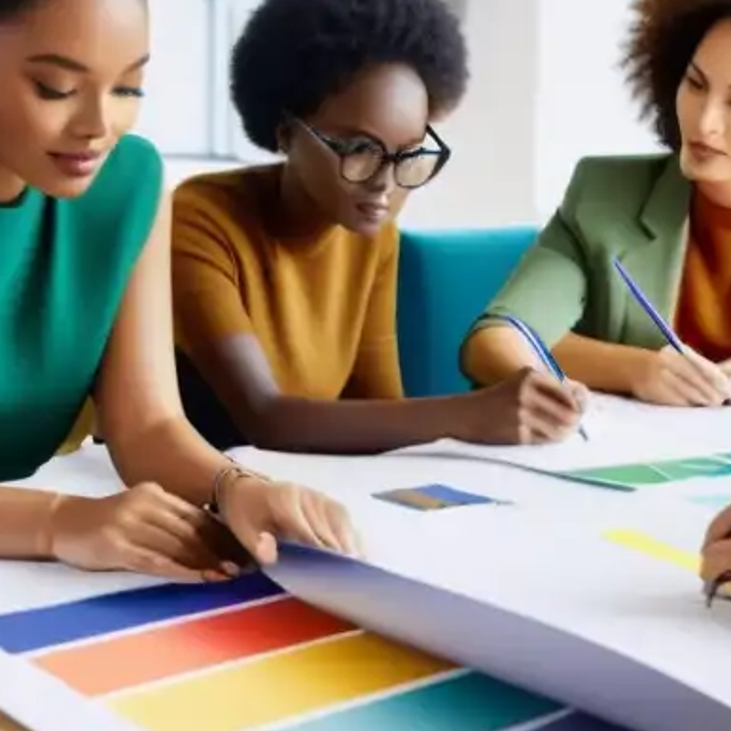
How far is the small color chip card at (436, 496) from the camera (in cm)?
148.5
